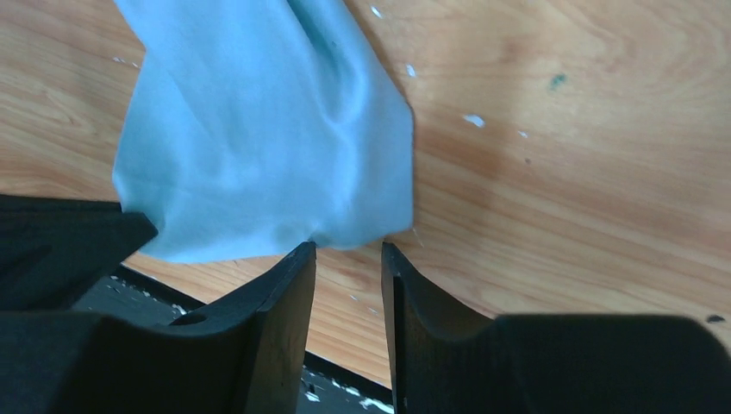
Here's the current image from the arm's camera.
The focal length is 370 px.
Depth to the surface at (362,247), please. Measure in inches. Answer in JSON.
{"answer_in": 6.1}
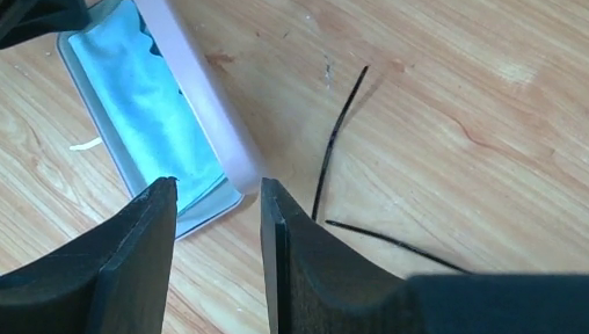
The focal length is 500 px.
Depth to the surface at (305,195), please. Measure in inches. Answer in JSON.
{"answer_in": 12.1}
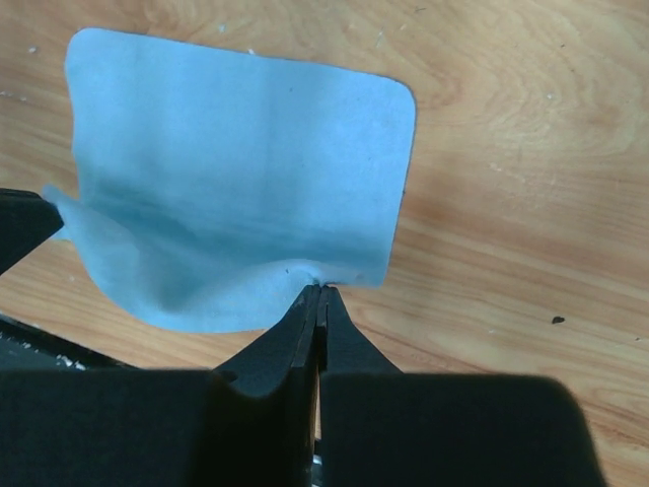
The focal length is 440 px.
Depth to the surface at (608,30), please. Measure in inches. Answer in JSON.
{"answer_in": 5.0}
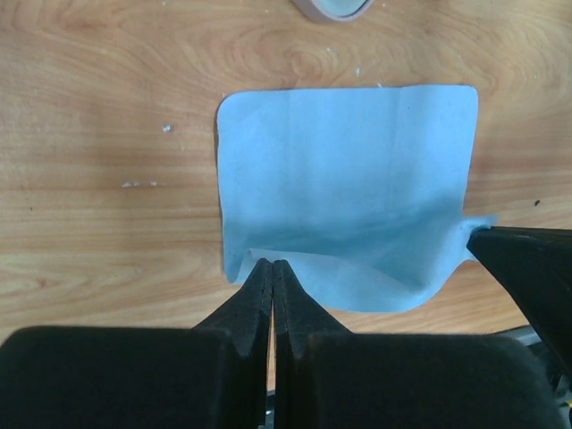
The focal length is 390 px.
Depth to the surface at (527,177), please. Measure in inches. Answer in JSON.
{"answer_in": 9.3}
